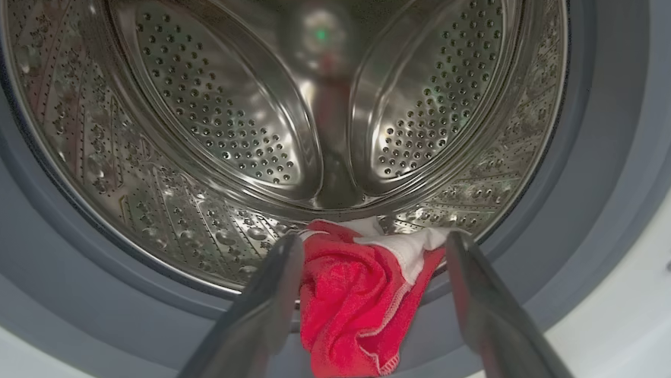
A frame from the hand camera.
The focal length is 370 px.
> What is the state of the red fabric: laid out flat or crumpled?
Crumpled
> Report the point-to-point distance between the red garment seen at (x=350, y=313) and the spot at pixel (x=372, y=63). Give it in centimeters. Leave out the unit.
32.1
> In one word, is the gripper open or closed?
Open
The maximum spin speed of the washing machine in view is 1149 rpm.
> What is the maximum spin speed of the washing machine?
The maximum spin speed of the washing machine is 1149 rpm.
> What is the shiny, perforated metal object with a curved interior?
It is the drum of a washing machine.
